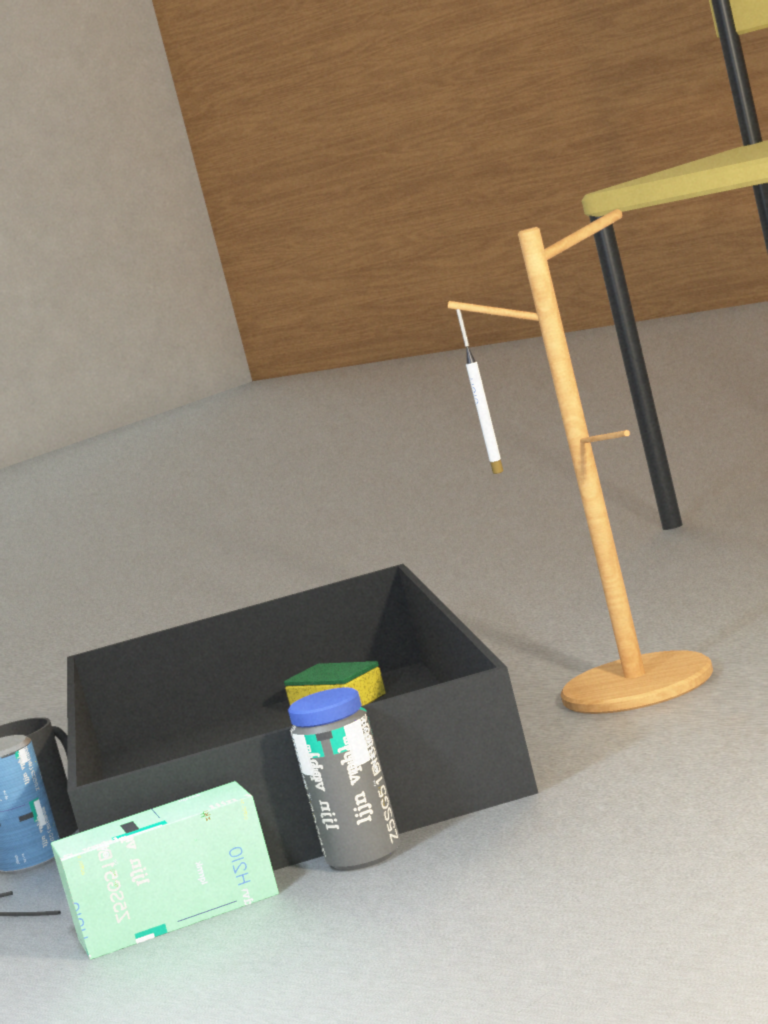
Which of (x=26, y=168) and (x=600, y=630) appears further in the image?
(x=26, y=168)

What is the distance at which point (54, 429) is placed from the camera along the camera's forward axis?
6029mm

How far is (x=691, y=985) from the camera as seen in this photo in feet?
4.768

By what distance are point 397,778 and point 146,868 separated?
245mm

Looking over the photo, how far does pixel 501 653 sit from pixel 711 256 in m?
3.006

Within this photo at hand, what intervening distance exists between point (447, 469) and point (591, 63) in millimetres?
1838

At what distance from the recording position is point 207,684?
2.487 m

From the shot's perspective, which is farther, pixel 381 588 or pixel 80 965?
pixel 381 588

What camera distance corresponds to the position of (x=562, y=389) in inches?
84.05

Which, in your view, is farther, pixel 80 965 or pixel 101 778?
pixel 101 778

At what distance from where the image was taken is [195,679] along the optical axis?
8.150 ft

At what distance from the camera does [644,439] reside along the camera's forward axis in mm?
2898

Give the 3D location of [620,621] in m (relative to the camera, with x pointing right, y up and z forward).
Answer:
(0.237, -0.110, 2.173)

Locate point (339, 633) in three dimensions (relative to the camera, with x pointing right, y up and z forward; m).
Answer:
(-0.051, -0.140, 2.502)

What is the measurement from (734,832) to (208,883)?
1.457 ft

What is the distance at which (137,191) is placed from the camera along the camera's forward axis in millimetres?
6289

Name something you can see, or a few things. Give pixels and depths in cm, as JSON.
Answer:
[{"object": "box", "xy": [164, 869], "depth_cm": 181.6}, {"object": "jar", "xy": [343, 779], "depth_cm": 184.1}]

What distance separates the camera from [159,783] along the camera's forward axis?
6.199ft
